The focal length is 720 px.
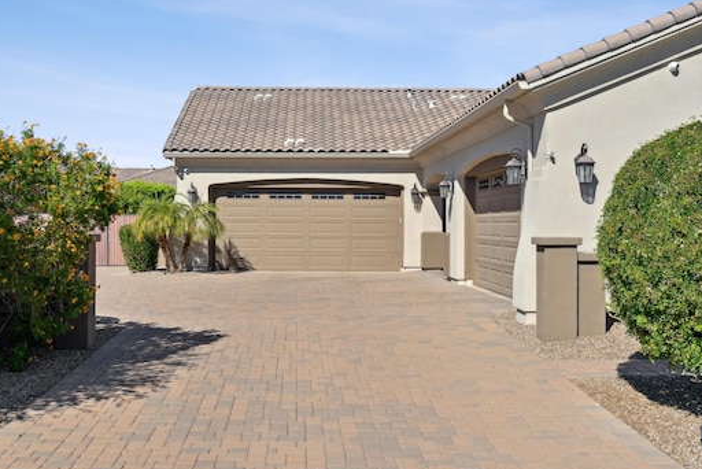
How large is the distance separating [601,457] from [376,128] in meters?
18.2

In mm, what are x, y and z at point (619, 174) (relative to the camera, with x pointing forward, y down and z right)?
(7430, -606, 2711)

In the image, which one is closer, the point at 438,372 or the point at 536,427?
the point at 536,427

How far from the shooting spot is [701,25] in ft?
35.6

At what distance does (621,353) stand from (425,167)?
12439 mm

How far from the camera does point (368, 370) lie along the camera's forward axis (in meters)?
8.21

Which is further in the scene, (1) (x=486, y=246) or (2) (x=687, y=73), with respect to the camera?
(1) (x=486, y=246)

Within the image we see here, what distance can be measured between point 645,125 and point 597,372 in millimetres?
4600

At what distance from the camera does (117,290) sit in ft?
53.7

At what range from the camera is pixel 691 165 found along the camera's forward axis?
6301 mm

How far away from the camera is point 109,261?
24.9m

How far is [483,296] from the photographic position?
1468 cm

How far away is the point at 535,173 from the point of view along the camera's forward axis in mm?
11262

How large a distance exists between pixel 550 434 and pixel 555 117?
20.2 feet

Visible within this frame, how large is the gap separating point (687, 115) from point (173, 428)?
900 centimetres

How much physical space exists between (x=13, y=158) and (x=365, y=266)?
47.4ft

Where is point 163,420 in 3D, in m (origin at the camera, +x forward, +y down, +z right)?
(6.22, 1.61, -1.62)

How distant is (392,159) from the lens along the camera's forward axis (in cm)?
2137

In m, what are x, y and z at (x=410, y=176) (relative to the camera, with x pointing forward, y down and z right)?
(21.56, -1.74, 1.77)

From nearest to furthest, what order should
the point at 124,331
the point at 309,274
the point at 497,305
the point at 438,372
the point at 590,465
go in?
the point at 590,465
the point at 438,372
the point at 124,331
the point at 497,305
the point at 309,274

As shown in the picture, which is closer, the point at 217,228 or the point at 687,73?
the point at 687,73

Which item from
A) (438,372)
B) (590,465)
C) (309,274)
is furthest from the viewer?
(309,274)

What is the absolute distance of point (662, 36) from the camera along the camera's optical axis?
35.3ft
